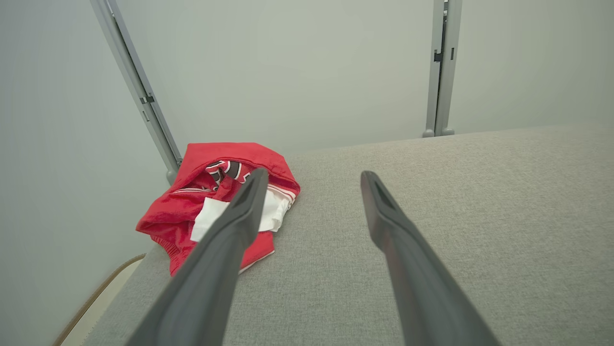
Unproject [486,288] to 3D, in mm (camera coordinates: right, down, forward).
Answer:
(164, 111, 205)

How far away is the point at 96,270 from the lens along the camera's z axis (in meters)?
0.54

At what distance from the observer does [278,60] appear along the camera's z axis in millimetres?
757

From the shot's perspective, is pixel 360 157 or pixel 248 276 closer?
pixel 248 276

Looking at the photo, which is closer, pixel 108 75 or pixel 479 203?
pixel 479 203

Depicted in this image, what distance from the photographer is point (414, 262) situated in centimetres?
6.4

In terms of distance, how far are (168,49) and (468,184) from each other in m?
0.91

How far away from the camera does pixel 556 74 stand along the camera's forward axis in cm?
69.4

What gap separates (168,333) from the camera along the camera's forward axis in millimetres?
49

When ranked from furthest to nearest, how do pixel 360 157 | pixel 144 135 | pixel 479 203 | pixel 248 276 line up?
1. pixel 144 135
2. pixel 360 157
3. pixel 479 203
4. pixel 248 276

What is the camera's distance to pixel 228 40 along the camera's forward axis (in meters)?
0.74

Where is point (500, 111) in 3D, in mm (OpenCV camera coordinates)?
(659, -188, 769)

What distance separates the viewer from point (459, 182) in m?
0.33

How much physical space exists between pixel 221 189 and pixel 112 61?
657mm

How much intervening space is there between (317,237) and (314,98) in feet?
2.01

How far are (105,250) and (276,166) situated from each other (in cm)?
56.1

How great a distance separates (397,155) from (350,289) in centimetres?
27.2

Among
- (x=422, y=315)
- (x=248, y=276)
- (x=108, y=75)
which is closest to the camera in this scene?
(x=422, y=315)

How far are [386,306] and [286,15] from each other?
0.77 metres

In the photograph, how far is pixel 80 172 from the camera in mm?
534

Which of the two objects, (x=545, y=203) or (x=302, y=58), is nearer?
(x=545, y=203)

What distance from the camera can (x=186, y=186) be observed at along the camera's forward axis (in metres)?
0.32

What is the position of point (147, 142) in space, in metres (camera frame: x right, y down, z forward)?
(-0.514, -0.079, 0.753)
